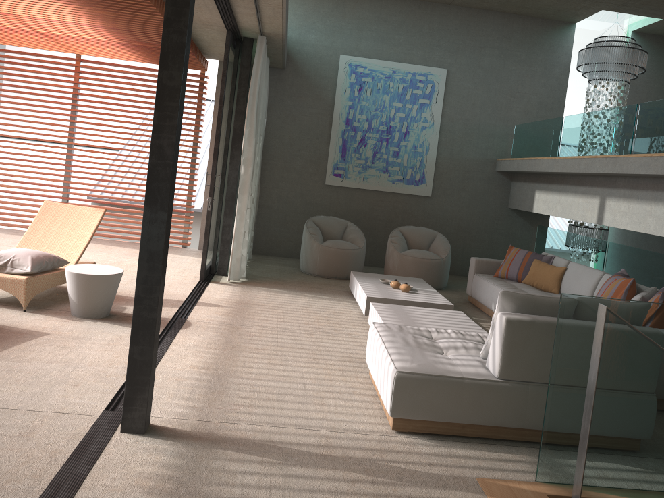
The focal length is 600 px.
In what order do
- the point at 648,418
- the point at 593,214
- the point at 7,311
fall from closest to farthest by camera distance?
the point at 648,418 → the point at 7,311 → the point at 593,214

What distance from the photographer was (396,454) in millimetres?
3269

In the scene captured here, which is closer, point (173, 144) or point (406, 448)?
point (173, 144)

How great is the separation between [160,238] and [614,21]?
9.25 m

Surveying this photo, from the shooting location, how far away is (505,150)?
9.58 metres

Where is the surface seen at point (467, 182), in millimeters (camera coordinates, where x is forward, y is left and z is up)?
(9608, -2193, 1078)

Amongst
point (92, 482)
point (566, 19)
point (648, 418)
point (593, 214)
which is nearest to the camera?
point (92, 482)

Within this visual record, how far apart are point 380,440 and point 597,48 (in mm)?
7748

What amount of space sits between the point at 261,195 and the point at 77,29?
359 cm

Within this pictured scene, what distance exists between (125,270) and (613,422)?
222 inches

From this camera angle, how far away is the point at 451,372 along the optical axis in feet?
11.5

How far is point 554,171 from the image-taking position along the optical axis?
753cm

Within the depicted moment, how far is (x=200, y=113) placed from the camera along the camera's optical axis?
30.1 ft

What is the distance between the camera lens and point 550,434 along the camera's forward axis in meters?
3.13

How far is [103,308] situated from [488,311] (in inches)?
165

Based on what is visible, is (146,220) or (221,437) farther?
(221,437)

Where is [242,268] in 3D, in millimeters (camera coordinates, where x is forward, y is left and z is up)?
(7311, 1089, -230)

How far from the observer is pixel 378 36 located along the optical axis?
9170 mm

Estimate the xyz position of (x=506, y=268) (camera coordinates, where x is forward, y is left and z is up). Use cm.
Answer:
(721, -209, -23)

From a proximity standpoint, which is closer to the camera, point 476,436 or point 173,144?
point 173,144

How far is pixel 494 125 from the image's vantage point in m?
9.51

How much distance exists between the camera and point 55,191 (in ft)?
30.1

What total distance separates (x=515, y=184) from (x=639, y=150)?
3416 mm
